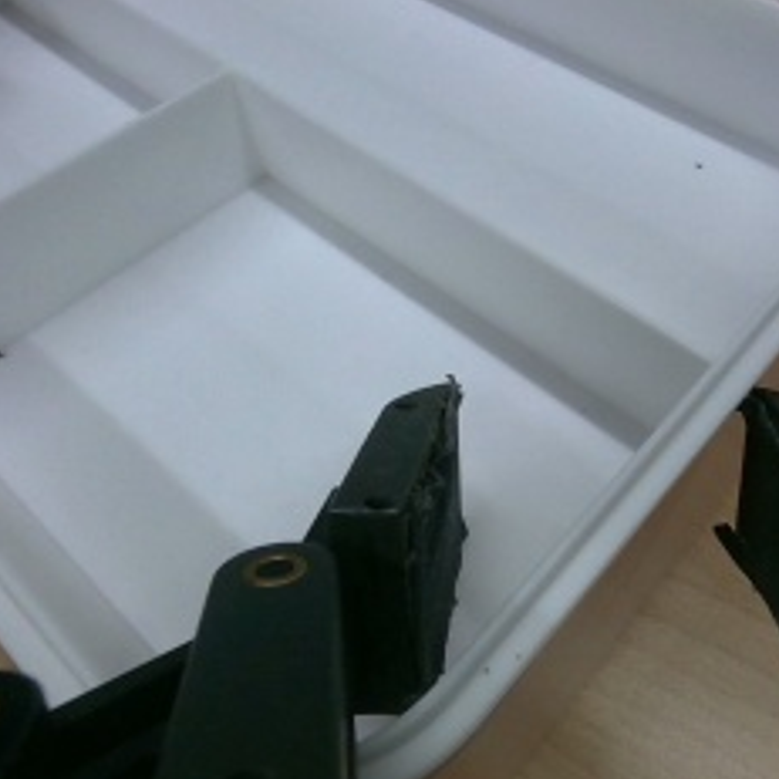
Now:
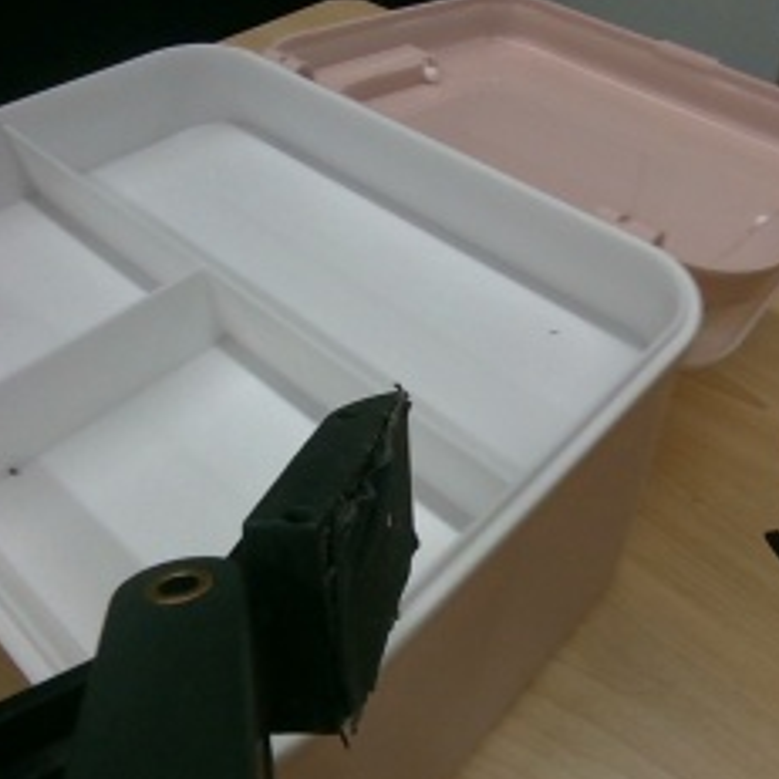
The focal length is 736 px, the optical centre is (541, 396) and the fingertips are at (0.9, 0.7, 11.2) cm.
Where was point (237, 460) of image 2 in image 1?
[297, 339]
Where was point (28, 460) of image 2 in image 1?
[15, 338]
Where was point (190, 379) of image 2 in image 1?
[222, 233]
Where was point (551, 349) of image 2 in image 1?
[703, 188]
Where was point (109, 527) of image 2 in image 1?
[132, 430]
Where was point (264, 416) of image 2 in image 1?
[329, 283]
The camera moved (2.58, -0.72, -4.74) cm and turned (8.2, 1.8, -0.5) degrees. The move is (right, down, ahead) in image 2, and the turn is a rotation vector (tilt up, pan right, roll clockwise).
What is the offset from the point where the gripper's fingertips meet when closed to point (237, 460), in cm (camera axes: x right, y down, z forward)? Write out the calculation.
In image 1: (297, 339)
Lens distortion: small
With the camera's turn undone = (297, 339) rotated by (-8.2, -1.8, 0.5) degrees = (271, 442)
Shift in x = 271 - 237 = 34 px
Pixels from centre = 271 - 541 = -270 px
Depth = (focal length * move right - pixels from centre * move ahead) / shift = (736 * 2.58 - (-270) * (-4.74)) / 34 = (1898.88 - 1279.8) / 34 = 619.08 / 34 = 18.2 cm
Right of the camera = (x - centre x) * depth / focal length = (237 - 541) * 18.2 / 736 = -7.5 cm
Down from the camera = (y - centre y) * depth / focal length = (460 - 396) * 18.2 / 736 = 1.6 cm
From the fingertips = (right, down, depth) - fingertips = (-7.5, 1.6, 18.2) - (0.9, 0.7, 11.2) = (-8.4, 0.9, 7.0) cm
Between the fingers? no
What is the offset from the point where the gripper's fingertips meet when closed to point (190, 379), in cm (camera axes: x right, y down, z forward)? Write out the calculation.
In image 1: (222, 233)
Lens distortion: small
With the camera's turn undone = (222, 233) rotated by (-8.2, -1.8, 0.5) degrees = (202, 336)
Shift in y = 336 - 379 = -43 px
Pixels from centre = 336 - 396 = -60 px
Depth = (focal length * move down - pixels from centre * move ahead) / shift = (736 * (-0.72) - (-60) * (-4.74)) / (-43) = (-529.92 - 284.4) / (-43) = -814.32 / (-43) = 18.9 cm
Right of the camera = (x - centre x) * depth / focal length = (190 - 541) * 18.9 / 736 = -9.0 cm
Down from the camera = (y - centre y) * depth / focal length = (379 - 396) * 18.9 / 736 = -0.4 cm
From the fingertips = (right, down, depth) - fingertips = (-9.0, -0.4, 18.9) - (0.9, 0.7, 11.2) = (-9.9, -1.1, 7.7) cm
Between the fingers? no
